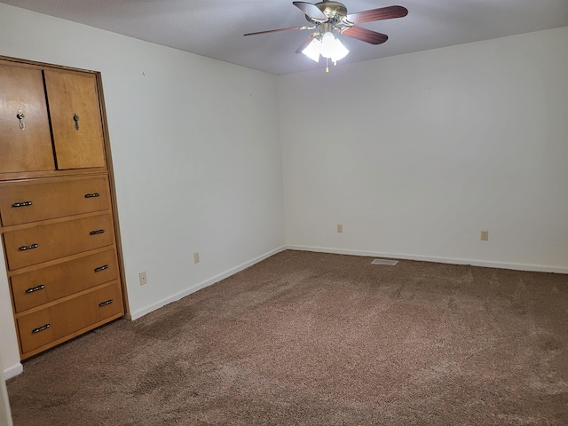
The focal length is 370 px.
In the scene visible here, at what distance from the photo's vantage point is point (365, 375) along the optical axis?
7.51 feet

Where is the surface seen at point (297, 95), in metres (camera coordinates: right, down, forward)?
(0.18, -1.56, 4.95)

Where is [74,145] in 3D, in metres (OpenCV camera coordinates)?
(-1.58, -0.51, 2.83)

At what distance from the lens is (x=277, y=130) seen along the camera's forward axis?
511cm

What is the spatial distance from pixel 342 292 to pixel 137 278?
1900mm

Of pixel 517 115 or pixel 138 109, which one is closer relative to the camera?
pixel 138 109

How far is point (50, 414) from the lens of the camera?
81.7 inches

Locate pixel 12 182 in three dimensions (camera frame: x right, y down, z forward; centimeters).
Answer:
(-180, -20, 248)

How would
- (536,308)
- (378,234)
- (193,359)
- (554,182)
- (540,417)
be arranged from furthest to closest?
1. (378,234)
2. (554,182)
3. (536,308)
4. (193,359)
5. (540,417)

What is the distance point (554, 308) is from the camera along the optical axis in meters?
3.06

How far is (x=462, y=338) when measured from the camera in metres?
2.67

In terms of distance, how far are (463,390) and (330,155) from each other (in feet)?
10.8

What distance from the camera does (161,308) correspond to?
3.46 metres

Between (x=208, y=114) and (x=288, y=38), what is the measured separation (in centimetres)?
117

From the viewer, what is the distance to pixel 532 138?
3.78 meters

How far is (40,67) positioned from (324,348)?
2796 millimetres

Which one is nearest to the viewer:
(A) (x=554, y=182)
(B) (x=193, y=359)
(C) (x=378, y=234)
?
(B) (x=193, y=359)

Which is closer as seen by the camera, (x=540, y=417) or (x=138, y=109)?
(x=540, y=417)

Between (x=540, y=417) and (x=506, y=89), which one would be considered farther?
(x=506, y=89)

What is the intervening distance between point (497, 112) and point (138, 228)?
3.75m

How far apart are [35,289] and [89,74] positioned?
1653 millimetres

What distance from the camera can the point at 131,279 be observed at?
3.24 metres

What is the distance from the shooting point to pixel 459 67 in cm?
399
